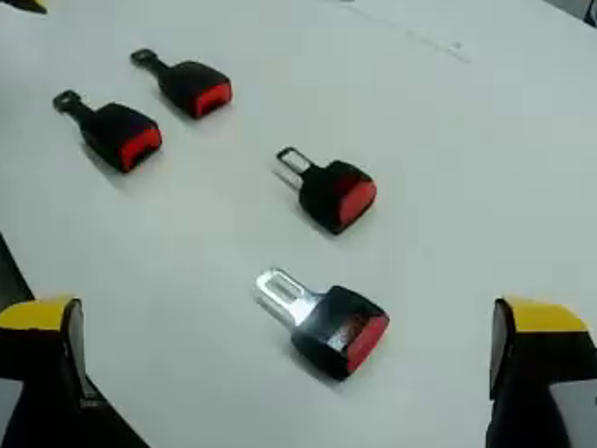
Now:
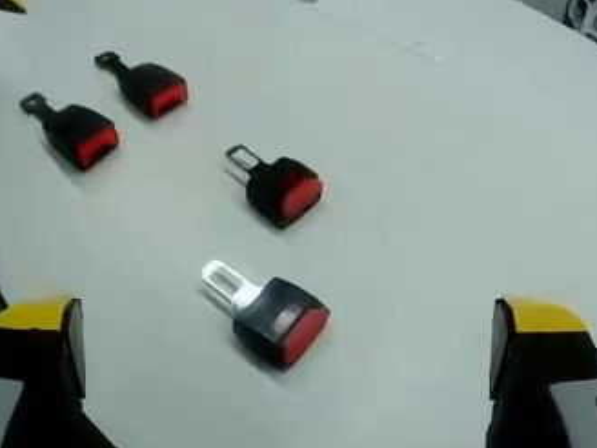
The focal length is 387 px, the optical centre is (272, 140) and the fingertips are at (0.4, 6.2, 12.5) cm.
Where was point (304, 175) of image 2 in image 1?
[359, 179]
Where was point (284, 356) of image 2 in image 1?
[347, 365]
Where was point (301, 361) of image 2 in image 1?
[360, 370]
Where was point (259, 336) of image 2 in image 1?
[322, 346]
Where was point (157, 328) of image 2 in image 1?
[215, 342]
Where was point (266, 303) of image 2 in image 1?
[327, 312]
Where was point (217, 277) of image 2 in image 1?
[273, 285]
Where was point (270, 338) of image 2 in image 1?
[335, 348]
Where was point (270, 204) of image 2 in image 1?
[324, 209]
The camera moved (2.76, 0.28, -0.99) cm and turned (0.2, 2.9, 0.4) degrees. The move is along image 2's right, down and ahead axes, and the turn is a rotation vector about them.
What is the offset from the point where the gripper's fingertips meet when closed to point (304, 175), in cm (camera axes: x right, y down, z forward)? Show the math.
Match in image 1: (359, 179)
Lens distortion: small
Corrected for the turn = (359, 179) rotated by (-0.2, -2.9, -0.4) degrees = (339, 179)
Parallax in x = 339 - 304 = 35 px
Pixels from centre = 339 - 272 = 67 px
Depth = (focal length * move right - pixels from centre * move ahead) / parallax = (387 * 2.76 - 67 * (-0.99)) / 35 = (1068.12 - (-66.33)) / 35 = 1134.45 / 35 = 32.4 cm
Right of the camera = (x - centre x) * depth / focal length = (304 - 272) * 32.4 / 387 = 2.7 cm
Down from the camera = (y - centre y) * depth / focal length = (175 - 140) * 32.4 / 387 = 2.9 cm
From the fingertips = (right, down, depth) - fingertips = (2.7, 2.9, 32.4) - (0.4, 6.2, 12.5) = (2.3, -3.3, 19.9) cm
Between the fingers? no
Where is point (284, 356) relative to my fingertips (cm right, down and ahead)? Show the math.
Match in image 1: (347, 365)
Lens distortion: too large to triangulate
Depth: about 21.3 cm
Right of the camera: about 0.8 cm
Down from the camera: about 13.4 cm
From the fingertips = (right, down, depth) - fingertips = (0.8, 13.4, 21.3) - (0.4, 6.2, 12.5) = (0.4, 7.2, 8.8) cm
Between the fingers? no
